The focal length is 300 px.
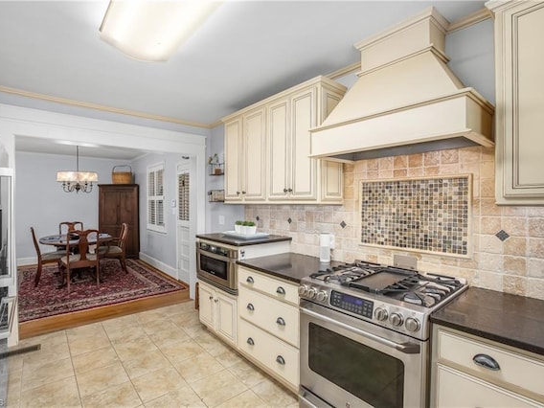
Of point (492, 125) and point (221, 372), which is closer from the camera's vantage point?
point (492, 125)

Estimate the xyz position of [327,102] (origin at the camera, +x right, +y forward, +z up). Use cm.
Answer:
(43, 236, 80)

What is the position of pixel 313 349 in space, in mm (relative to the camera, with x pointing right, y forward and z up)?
(268, 1929, -937)

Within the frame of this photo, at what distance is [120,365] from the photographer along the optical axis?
8.45 feet

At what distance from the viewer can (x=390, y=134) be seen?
170 cm

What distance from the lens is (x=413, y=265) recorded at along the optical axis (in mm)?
2088

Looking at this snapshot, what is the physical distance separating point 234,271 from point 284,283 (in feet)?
2.17

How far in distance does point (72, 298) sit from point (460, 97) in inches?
199

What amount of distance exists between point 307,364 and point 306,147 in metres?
1.59

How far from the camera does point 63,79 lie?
2.61 m

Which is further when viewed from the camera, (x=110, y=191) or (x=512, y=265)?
(x=110, y=191)

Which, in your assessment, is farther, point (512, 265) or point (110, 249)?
point (110, 249)

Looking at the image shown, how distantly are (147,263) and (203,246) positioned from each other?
4.06 meters

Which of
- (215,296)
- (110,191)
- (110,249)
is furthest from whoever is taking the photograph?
(110,191)

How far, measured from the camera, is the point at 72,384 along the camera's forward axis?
2.31 m

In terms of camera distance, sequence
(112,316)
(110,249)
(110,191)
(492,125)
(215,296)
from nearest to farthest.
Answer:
(492,125) < (215,296) < (112,316) < (110,249) < (110,191)

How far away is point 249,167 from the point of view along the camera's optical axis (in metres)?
3.03

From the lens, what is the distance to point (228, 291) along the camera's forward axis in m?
2.75

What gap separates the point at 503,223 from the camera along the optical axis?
1716 millimetres

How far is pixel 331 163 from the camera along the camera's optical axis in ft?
7.99

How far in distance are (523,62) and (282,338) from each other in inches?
85.5

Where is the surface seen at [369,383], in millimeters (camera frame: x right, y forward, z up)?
(531, 1636, -982)

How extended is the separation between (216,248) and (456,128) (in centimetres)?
218
